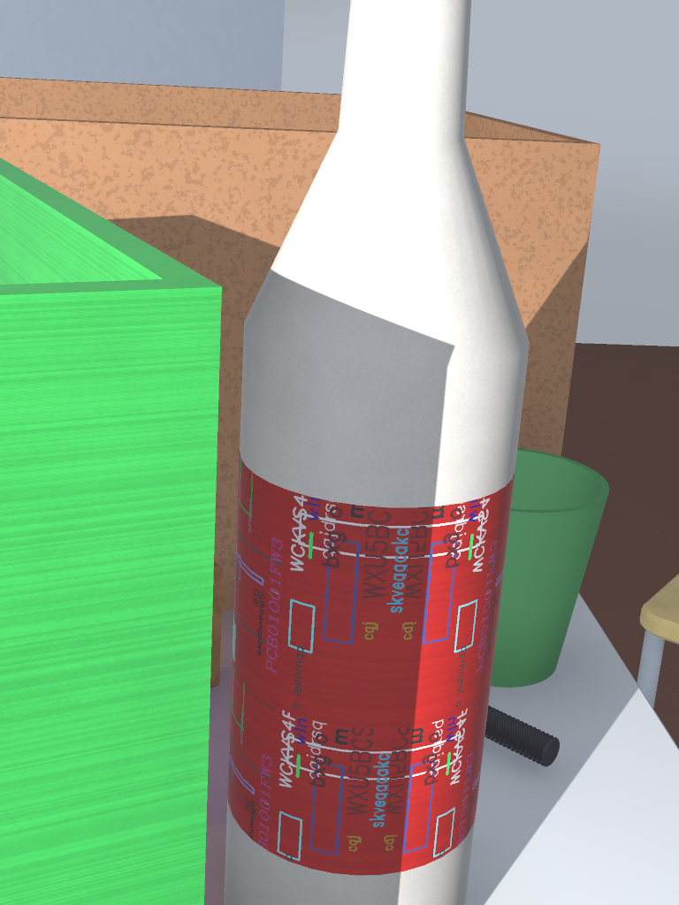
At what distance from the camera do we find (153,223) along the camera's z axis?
1.660 feet

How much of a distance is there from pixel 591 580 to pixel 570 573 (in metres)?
2.453

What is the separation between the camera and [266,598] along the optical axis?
12.76 inches

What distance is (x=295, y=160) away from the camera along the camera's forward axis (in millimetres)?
511

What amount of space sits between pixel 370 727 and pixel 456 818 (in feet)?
0.157

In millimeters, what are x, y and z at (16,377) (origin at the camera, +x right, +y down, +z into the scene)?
(-51, -12, 191)

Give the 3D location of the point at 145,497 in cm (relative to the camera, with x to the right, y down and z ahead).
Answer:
(-3.3, 0.8, 20.8)

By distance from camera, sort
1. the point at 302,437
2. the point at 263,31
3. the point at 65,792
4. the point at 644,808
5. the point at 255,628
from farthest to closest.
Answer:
1. the point at 263,31
2. the point at 644,808
3. the point at 255,628
4. the point at 302,437
5. the point at 65,792

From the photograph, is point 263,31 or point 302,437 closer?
point 302,437

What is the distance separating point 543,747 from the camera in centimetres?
45.7

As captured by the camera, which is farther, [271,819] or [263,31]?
[263,31]

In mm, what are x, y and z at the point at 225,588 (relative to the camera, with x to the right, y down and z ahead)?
(-53, 63, 570)

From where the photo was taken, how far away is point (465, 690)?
333 millimetres

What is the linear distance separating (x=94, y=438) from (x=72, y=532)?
0.055 feet

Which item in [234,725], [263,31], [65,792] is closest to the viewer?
[65,792]

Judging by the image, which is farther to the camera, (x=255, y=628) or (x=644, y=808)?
(x=644, y=808)

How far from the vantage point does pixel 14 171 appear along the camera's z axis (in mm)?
327

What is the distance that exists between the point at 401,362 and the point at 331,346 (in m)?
0.017

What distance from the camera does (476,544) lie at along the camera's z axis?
0.317 meters

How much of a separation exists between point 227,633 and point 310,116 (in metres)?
0.387

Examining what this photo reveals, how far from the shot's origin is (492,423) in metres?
0.307

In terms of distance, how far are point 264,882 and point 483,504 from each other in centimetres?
13.0

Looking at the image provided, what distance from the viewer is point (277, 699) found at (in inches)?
12.98
